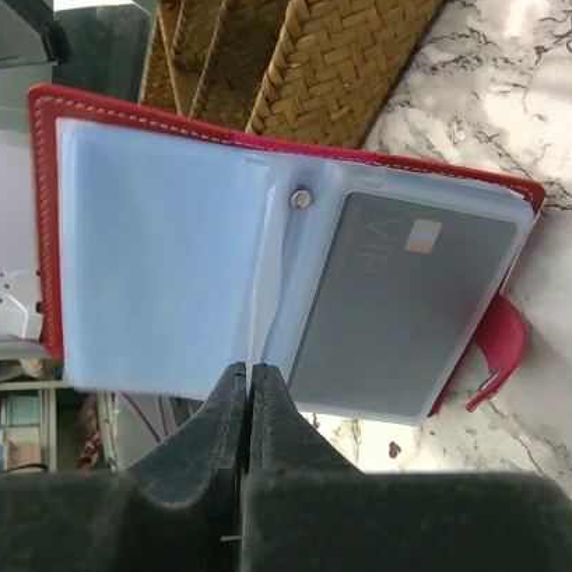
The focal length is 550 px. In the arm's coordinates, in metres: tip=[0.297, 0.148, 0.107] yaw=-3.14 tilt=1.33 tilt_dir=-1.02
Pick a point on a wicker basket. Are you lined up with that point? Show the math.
Wicker basket: at (298, 56)
Where the gripper would land, going straight down: (501, 370)
Error right in the image ≈ -0.050 m
Error up in the image ≈ 0.128 m
Image right, in the arm's axes = (cos(yaw), sin(yaw)) = (cos(-3.14), sin(-3.14)) = (-1.000, -0.002)
Image up, in the arm's axes = (-sin(yaw), cos(yaw)) = (0.002, -1.000)
Move = error right × image right + error up × image up = -0.050 × (-1.000, -0.002) + 0.128 × (0.002, -1.000) = (0.050, -0.128) m
Goal = tip + move = (0.297, 0.148) + (0.050, -0.128) = (0.347, 0.020) m
Length of the move = √(0.050² + (-0.128)²) = 0.137 m
Lined up (within 0.02 m)? 0.137 ≥ 0.02, so no
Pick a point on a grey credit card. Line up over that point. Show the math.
Grey credit card: at (407, 279)
Where the gripper would land, going straight down: (501, 370)
Error right in the image ≈ 0.006 m (measured in the arm's xy plane; from this camera angle, the point appears left of the landing spot)
Error up in the image ≈ 0.028 m
Image right, in the arm's axes = (cos(yaw), sin(yaw)) = (cos(-3.14), sin(-3.14)) = (-1.000, -0.002)
Image up, in the arm's axes = (-sin(yaw), cos(yaw)) = (0.002, -1.000)
Move = error right × image right + error up × image up = 0.006 × (-1.000, -0.002) + 0.028 × (0.002, -1.000) = (-0.006, -0.028) m
Goal = tip + move = (0.297, 0.148) + (-0.006, -0.028) = (0.291, 0.120) m
Length of the move = √((-0.006)² + (-0.028)²) = 0.029 m
Lined up before the move (within 0.02 m)? 0.029 ≥ 0.02, so no
